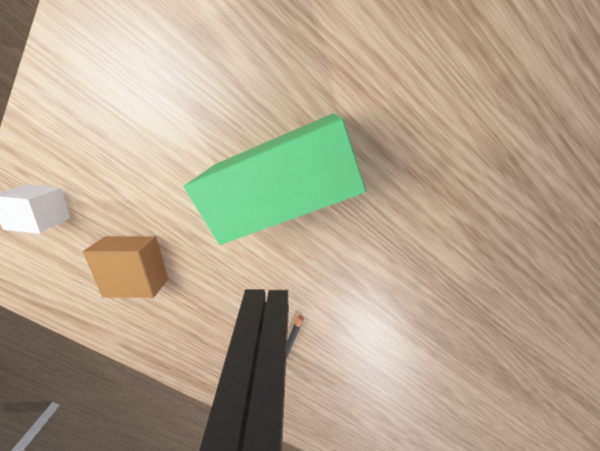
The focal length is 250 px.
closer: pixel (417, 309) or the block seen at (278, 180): The block seen at (278, 180).
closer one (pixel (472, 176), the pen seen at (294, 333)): Pixel (472, 176).
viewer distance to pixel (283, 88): 218 mm.
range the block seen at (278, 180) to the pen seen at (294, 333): 235 mm.
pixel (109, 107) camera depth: 229 mm.
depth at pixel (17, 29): 862 mm.
